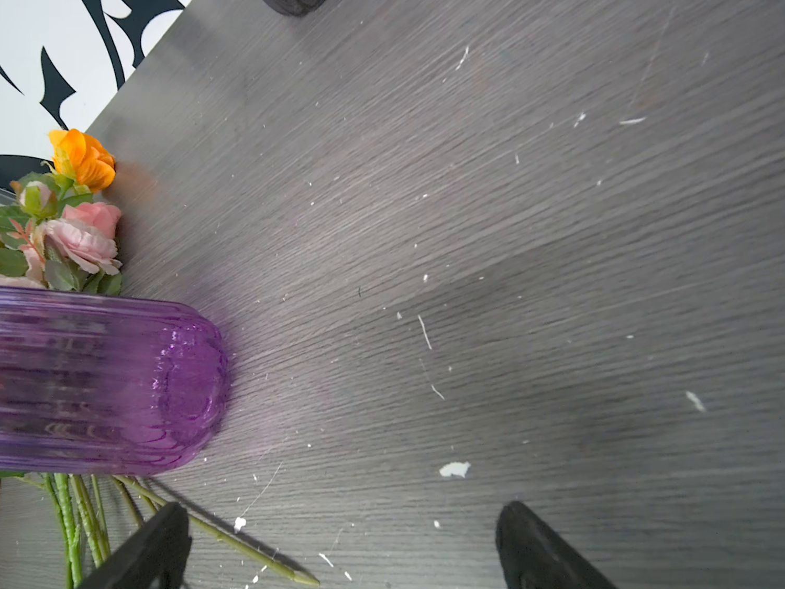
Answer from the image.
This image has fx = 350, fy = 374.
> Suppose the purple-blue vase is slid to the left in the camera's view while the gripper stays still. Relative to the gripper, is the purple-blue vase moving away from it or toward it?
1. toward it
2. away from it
2. away from it
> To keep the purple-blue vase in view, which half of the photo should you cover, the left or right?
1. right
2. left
1. right
